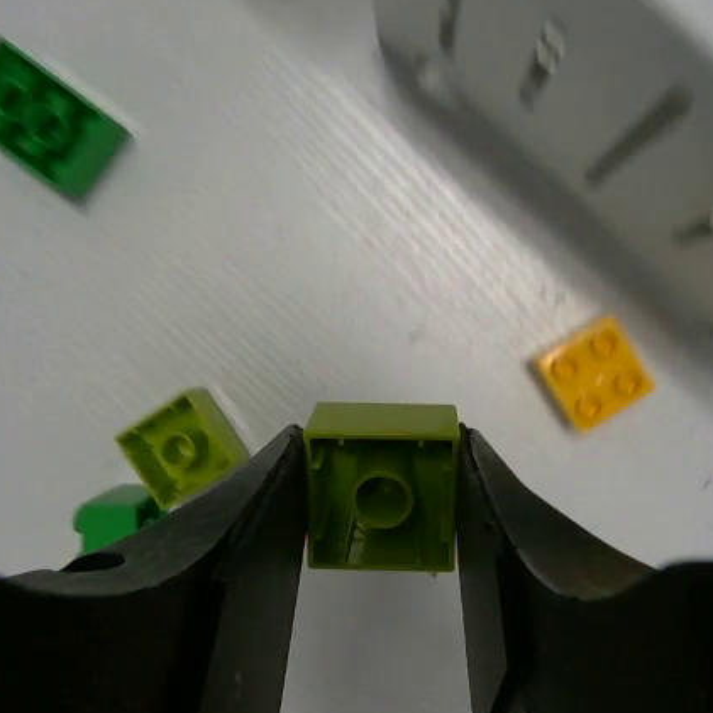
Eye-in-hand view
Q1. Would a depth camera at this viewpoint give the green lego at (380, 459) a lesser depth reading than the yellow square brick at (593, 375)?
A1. yes

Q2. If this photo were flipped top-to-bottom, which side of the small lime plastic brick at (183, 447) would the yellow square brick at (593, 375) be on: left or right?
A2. right

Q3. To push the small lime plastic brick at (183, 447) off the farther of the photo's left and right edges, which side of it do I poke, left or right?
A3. left

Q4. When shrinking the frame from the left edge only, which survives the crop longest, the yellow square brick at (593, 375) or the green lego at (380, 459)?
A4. the yellow square brick

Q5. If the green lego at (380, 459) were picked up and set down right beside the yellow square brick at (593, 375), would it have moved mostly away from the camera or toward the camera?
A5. away from the camera

